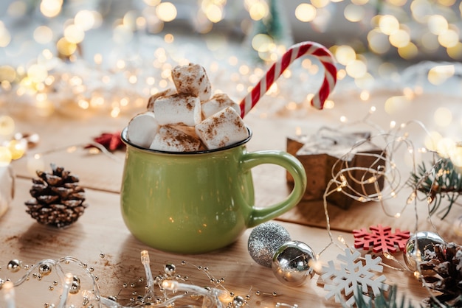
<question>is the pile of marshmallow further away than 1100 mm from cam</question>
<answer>no</answer>
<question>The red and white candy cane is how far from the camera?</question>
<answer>roughly 604 mm</answer>
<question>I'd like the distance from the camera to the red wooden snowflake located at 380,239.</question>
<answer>roughly 575 mm</answer>
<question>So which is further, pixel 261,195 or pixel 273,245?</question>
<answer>pixel 261,195</answer>
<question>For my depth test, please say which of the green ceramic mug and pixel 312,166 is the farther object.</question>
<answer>pixel 312,166</answer>
